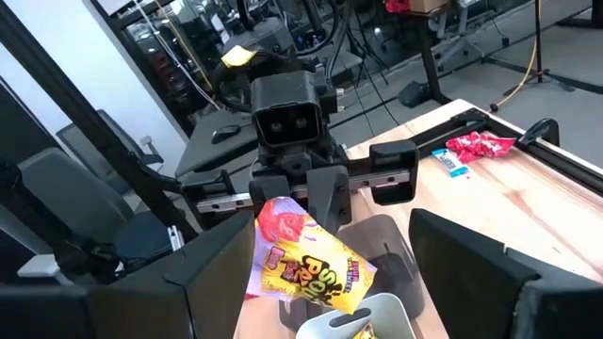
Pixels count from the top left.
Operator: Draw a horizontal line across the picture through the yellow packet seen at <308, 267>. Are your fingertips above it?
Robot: yes
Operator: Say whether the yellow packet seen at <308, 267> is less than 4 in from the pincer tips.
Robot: yes
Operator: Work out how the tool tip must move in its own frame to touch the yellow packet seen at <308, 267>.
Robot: left: 0.4 in, then down: 2.0 in, then forward: 1.5 in
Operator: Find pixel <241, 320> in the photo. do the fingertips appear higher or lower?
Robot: higher
